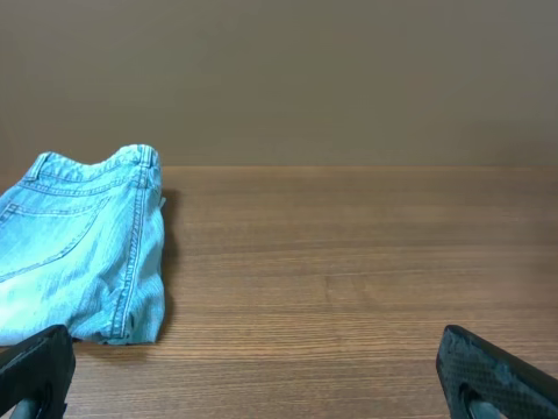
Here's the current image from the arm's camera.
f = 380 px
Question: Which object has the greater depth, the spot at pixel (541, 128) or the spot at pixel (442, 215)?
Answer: spot at pixel (541, 128)

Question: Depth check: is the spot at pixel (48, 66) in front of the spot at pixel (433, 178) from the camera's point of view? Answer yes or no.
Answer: Yes.

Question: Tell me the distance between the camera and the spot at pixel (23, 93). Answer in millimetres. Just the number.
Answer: 537

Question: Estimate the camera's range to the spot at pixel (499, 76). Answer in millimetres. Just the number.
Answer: 578

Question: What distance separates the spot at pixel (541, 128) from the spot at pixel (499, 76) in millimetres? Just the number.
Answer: 128

